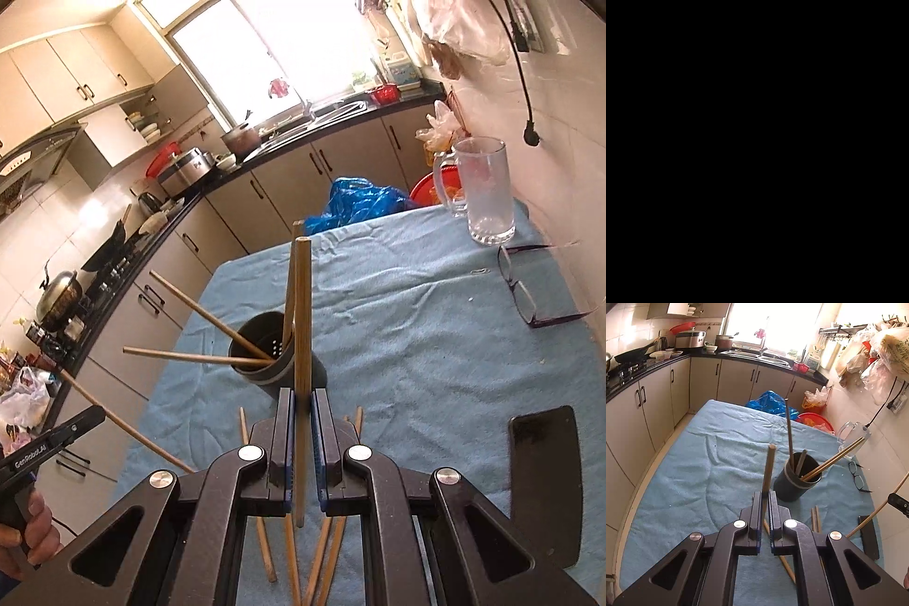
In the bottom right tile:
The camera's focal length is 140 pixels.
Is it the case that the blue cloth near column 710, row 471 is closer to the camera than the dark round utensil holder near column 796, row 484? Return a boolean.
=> False
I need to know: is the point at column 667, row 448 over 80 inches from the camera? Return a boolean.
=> False
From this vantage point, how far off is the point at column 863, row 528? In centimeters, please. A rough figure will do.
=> 30 centimeters.
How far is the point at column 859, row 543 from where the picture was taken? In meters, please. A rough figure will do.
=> 0.27 meters.
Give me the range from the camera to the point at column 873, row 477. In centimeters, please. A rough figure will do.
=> 53 centimeters.
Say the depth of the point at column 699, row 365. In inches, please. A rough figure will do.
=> 47 inches.
